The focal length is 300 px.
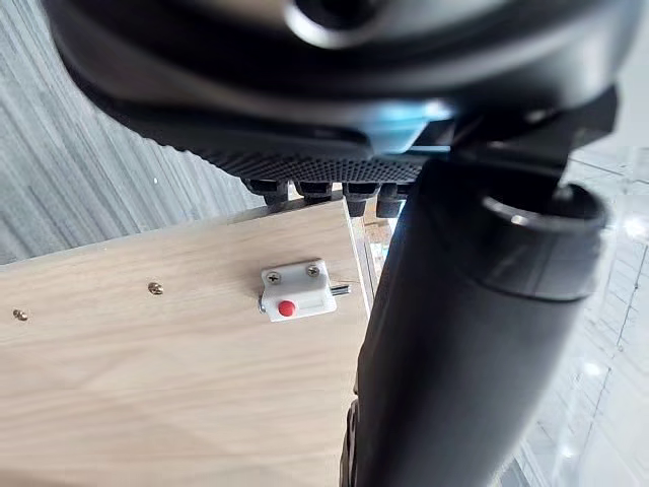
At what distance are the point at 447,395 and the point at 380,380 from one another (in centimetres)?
1.5

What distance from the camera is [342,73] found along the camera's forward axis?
0.154 feet

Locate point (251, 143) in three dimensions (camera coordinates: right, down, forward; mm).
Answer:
(-17, -22, 59)

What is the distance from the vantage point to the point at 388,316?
6.0 cm

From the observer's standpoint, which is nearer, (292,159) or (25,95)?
(292,159)

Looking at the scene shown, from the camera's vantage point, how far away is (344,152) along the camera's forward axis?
6.0 cm

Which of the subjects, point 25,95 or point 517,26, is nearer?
point 517,26

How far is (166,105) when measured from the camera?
0.05 metres

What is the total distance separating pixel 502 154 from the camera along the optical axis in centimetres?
4.8

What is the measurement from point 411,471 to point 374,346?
0.074ft

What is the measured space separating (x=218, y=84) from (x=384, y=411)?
65 millimetres

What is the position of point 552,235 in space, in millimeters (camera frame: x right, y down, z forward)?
(28, -3, 40)

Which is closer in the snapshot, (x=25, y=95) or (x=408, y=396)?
(x=408, y=396)

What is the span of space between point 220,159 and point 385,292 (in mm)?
48

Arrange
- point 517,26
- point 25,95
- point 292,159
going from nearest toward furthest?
1. point 517,26
2. point 292,159
3. point 25,95

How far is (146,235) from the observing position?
177 millimetres

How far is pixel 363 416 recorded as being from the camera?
2.57 inches

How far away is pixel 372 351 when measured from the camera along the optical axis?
0.211ft

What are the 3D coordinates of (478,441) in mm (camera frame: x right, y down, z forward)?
(22, 29, 48)

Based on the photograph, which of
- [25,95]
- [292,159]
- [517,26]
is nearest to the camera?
[517,26]

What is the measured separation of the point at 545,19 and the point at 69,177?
4.190 feet

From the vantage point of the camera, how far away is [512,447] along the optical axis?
46mm

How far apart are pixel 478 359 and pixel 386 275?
0.88 inches
